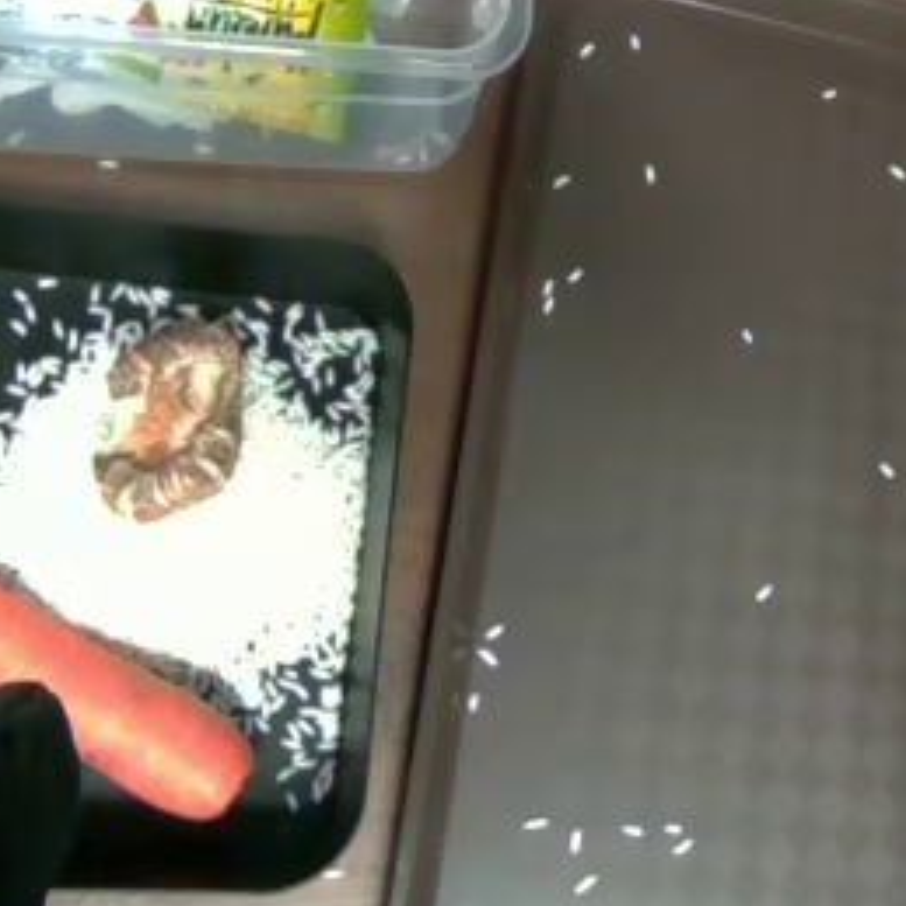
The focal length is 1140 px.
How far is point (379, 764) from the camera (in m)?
0.35
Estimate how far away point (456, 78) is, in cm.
31.6
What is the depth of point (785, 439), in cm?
40.6
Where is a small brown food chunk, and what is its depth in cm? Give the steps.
Pixel: (166, 459)
Endpoints: (164, 517), (174, 324)
Size in the image = sqrt((174 - 164)^2 + (517 - 324)^2) = 193 px
True size ≈ 5.9 cm
Distance = focal length * true size / size in the image = 1140 * 5.9 / 193 = 34.8 cm
